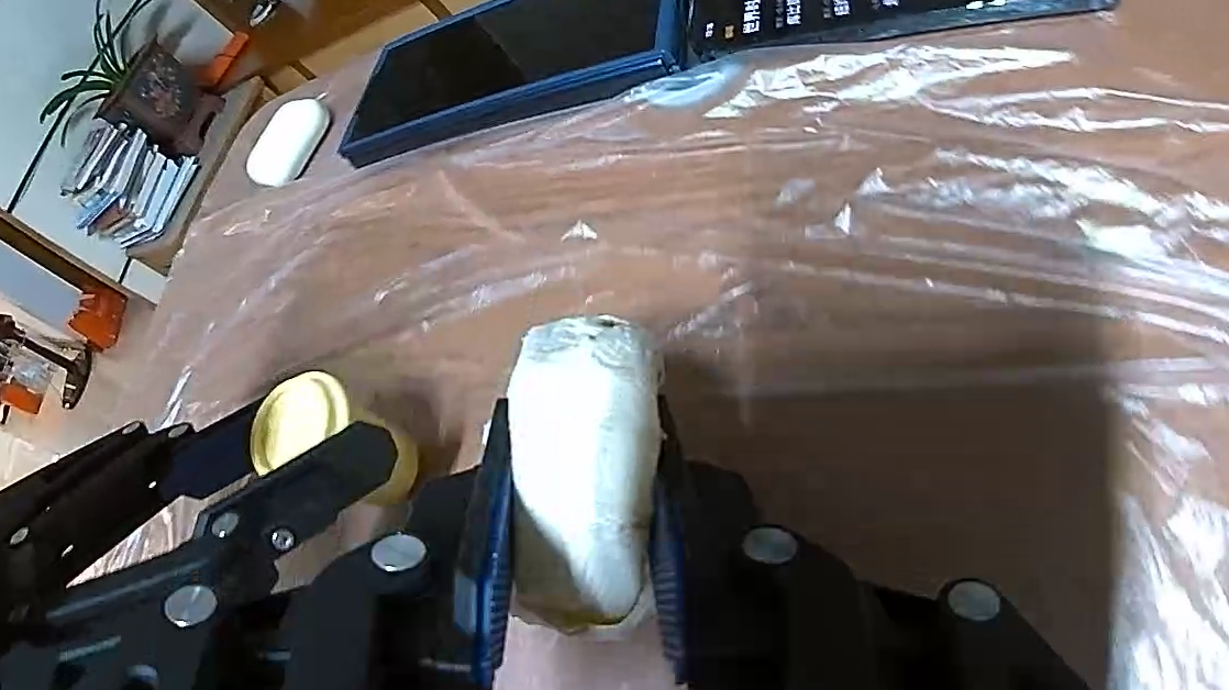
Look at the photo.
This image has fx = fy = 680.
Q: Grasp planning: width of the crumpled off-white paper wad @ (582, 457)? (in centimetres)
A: 2.1 cm.
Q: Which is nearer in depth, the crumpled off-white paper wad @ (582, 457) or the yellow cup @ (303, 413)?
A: The crumpled off-white paper wad.
